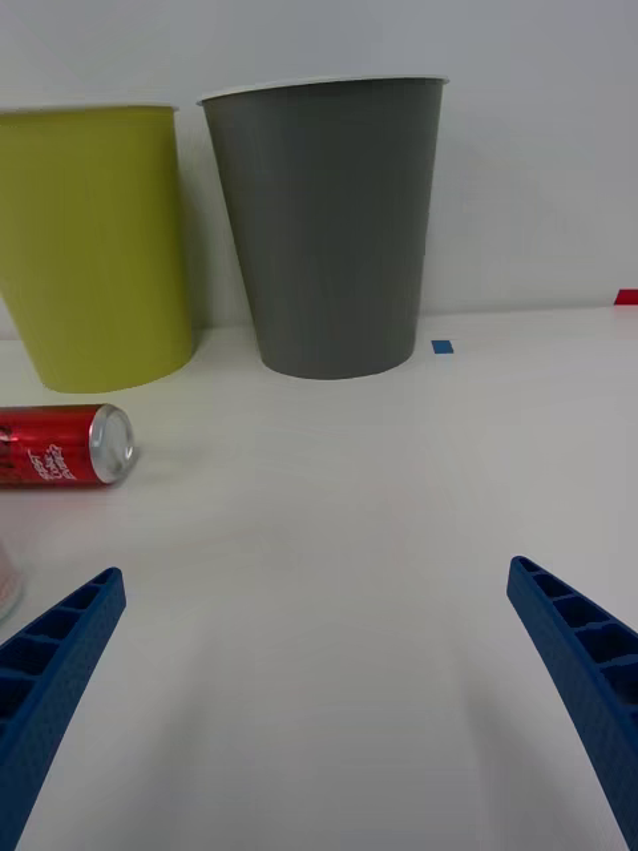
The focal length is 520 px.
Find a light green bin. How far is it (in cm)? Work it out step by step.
Pixel: (93, 238)
Edge pixels: (84, 108), (102, 393)
Size in the image = √((102 − 84)² + (393 − 108)²) = 286 px
Physical size ≈ 23.2 cm
Depth = focal length × physical size / size in the image = 520 × 23.2 / 286 = 42.2 cm
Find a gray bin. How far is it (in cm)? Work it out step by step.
Pixel: (331, 228)
Edge pixels: (321, 80), (338, 379)
Size in the image = √((338 − 321)² + (379 − 80)²) = 299 px
Physical size ≈ 23.0 cm
Depth = focal length × physical size / size in the image = 520 × 23.0 / 299 = 40.0 cm
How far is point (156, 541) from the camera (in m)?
0.298
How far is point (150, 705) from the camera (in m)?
0.211
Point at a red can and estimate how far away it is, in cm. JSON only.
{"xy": [65, 446], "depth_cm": 32.4}
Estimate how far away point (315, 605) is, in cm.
25.1
